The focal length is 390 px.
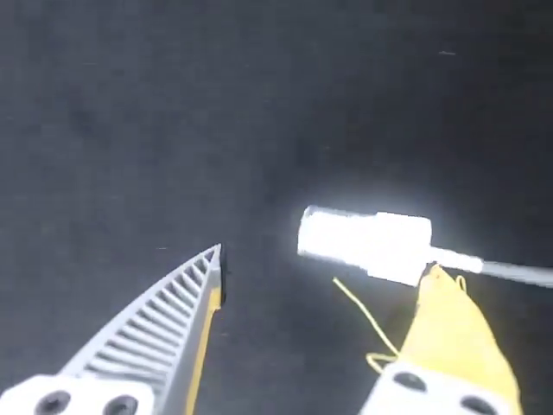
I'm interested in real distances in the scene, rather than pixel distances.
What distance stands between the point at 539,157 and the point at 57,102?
0.183m

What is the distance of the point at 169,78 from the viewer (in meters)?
0.153

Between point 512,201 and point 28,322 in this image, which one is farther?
point 28,322

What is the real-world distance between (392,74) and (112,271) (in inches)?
5.42

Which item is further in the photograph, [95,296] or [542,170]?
[95,296]

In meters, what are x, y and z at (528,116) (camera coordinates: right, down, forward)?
(0.086, -0.029, 0.130)

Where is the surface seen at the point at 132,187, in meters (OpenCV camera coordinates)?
(-0.056, -0.007, 0.163)

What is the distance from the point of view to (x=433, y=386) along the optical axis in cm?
7.3

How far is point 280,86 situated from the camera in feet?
0.474

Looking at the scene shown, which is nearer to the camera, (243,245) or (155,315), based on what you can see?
(155,315)

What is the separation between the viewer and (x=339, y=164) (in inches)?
5.69

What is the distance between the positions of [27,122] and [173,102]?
0.224ft

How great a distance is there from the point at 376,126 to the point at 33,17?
0.145m

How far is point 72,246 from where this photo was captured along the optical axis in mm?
175

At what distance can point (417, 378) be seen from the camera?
0.075m

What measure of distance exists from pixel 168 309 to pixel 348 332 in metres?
0.080

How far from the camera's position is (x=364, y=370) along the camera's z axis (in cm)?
15.5

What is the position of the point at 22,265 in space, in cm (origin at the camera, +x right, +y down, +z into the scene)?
(-11.3, 2.9, 18.3)

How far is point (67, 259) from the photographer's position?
17.6cm

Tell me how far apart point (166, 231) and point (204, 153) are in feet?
0.120

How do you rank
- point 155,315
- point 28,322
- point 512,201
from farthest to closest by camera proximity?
point 28,322 → point 512,201 → point 155,315

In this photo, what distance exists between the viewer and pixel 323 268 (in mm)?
153

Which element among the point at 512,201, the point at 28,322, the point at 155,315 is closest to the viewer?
the point at 155,315
